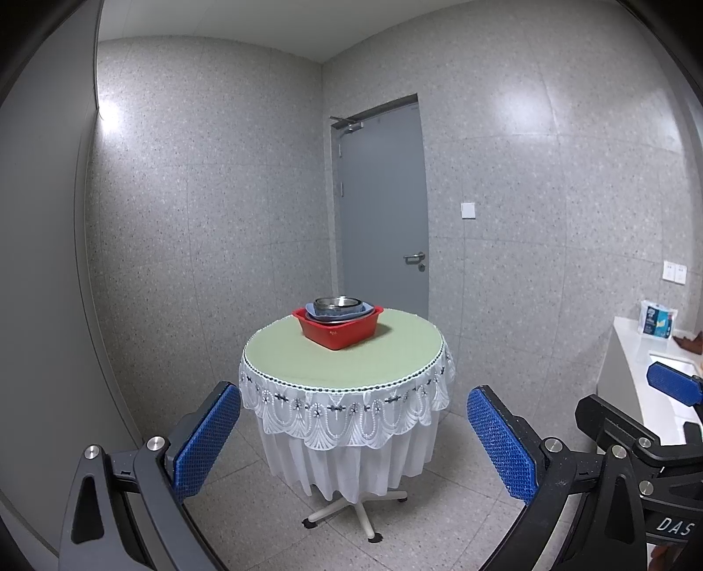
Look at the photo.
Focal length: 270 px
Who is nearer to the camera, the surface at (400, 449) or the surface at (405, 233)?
The surface at (400, 449).
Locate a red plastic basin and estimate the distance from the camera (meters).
(338, 330), 0.66 m
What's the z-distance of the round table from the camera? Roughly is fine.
0.63 m.
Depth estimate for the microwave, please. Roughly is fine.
Microwave not visible.
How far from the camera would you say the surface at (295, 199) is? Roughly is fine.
1.74 m.
